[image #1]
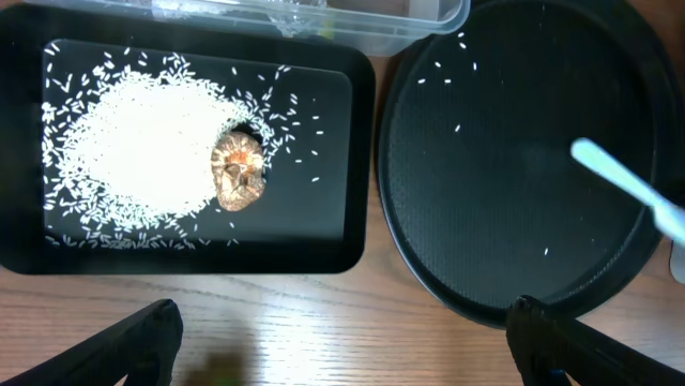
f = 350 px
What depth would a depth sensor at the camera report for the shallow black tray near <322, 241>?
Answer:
approx. 0.329m
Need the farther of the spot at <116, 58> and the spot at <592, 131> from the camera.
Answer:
the spot at <592, 131>
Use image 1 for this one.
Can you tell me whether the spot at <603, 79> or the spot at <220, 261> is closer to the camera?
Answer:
the spot at <220, 261>
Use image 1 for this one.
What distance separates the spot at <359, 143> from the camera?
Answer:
approx. 0.318m
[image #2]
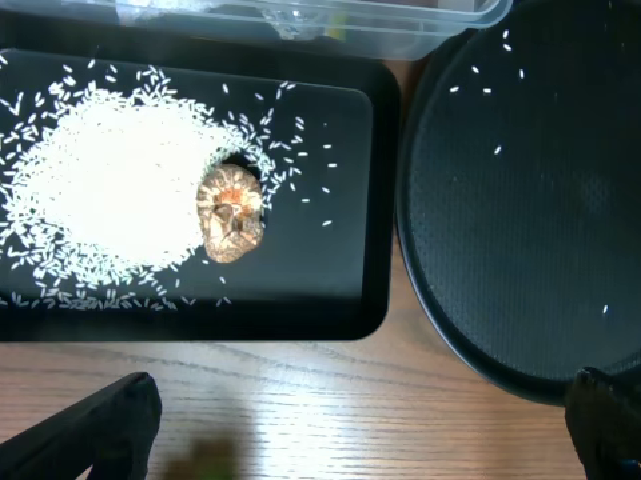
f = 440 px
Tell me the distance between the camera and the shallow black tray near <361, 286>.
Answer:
approx. 0.330m
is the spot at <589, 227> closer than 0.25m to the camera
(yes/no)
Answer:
no
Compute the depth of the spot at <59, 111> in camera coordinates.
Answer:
approx. 0.295m
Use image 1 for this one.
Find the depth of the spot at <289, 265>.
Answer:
approx. 0.312m
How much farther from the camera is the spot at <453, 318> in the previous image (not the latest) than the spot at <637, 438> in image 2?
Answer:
0.299m
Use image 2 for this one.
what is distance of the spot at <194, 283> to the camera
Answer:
approx. 0.314m
